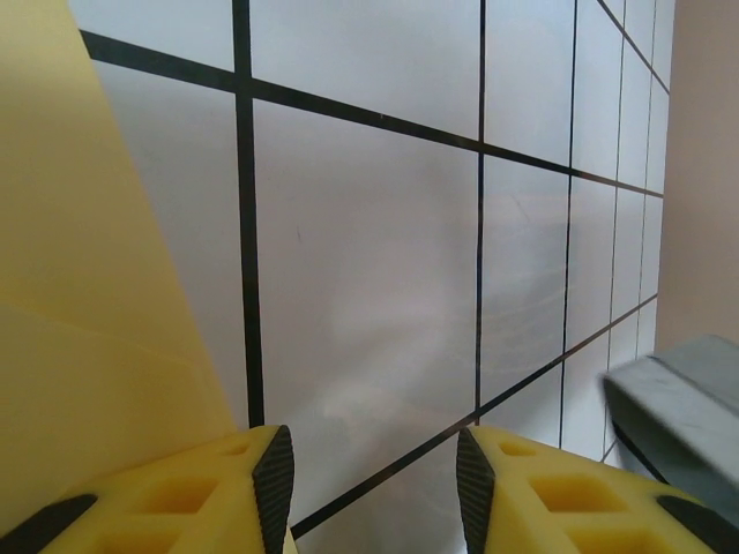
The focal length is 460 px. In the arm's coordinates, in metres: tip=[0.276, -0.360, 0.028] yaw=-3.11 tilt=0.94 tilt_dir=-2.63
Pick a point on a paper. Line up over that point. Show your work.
Paper: at (69, 230)
Going straight down, the gripper lands at: (302, 420)
Gap right in the picture ≈ -0.047 m
Gap up in the picture ≈ 0.044 m
Picture right, in the arm's axes = (cos(yaw), sin(yaw)) = (cos(-3.11), sin(-3.11)) = (-1.000, -0.032)
Picture up, in the arm's axes = (-sin(yaw), cos(yaw)) = (0.032, -1.000)
Move = gap right · picture right + gap up · picture up = -0.047 · (-1.000, -0.032) + 0.044 · (0.032, -1.000) = (0.048, -0.042) m
Target = tip + move = (0.276, -0.360) + (0.048, -0.042) = (0.324, -0.402) m
Distance to move = √(0.048² + (-0.042)²) = 0.064 m
Lined up already (within 0.02 m)? 0.064 ≥ 0.02, so no
